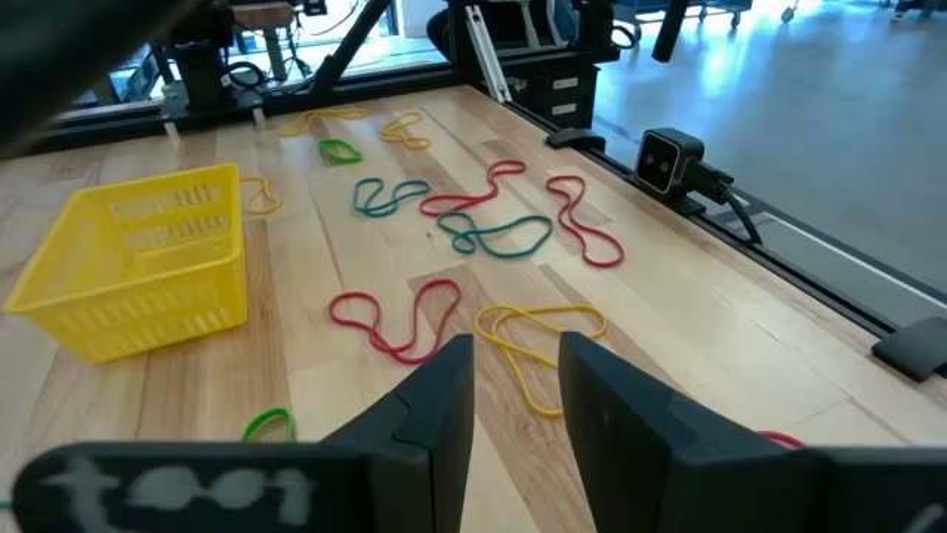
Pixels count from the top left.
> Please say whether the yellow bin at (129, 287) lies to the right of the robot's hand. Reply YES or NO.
NO
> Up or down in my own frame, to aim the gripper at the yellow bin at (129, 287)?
Shift down.
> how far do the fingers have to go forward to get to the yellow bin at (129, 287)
Around 14.4 centimeters to go.
